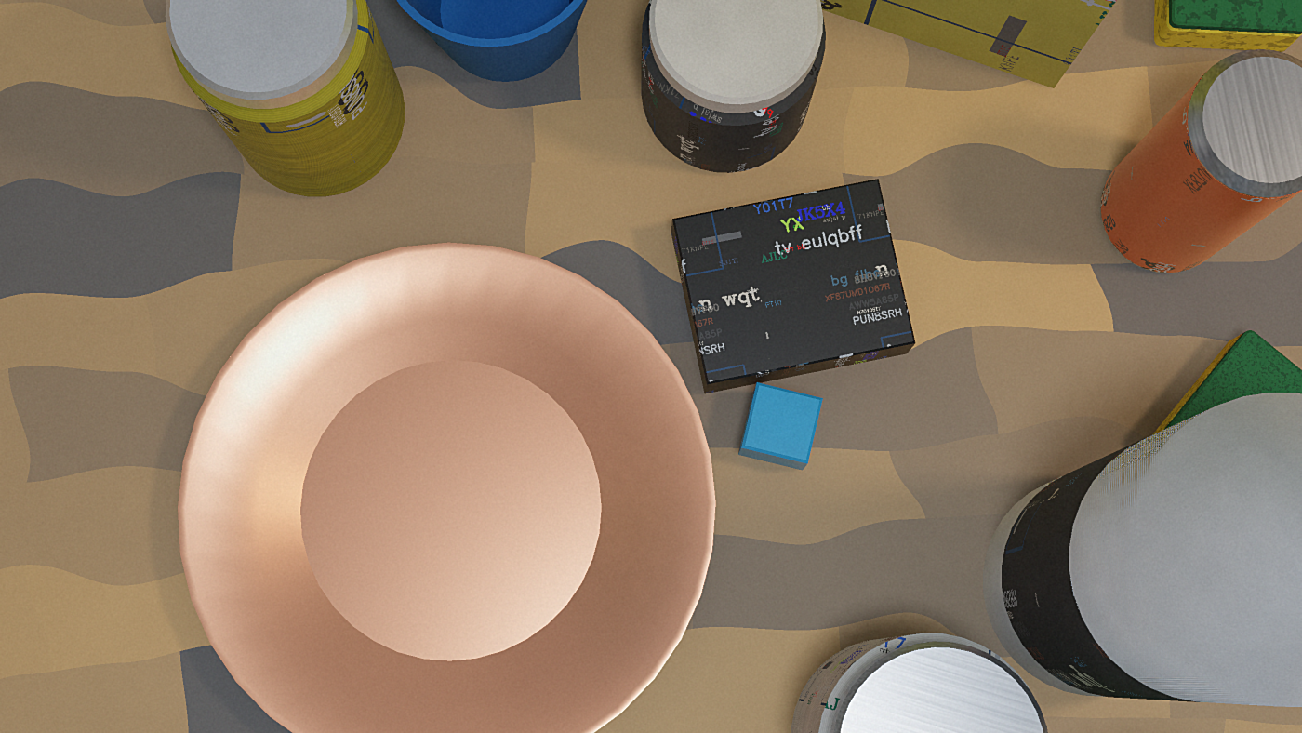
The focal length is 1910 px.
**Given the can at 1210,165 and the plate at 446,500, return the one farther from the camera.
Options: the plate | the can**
the plate

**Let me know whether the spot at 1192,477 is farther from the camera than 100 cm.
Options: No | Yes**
No

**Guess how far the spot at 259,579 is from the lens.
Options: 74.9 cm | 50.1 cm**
74.9 cm

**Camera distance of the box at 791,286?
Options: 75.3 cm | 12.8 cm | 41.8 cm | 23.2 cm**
75.3 cm

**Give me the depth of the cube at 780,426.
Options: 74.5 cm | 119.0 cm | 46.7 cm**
74.5 cm

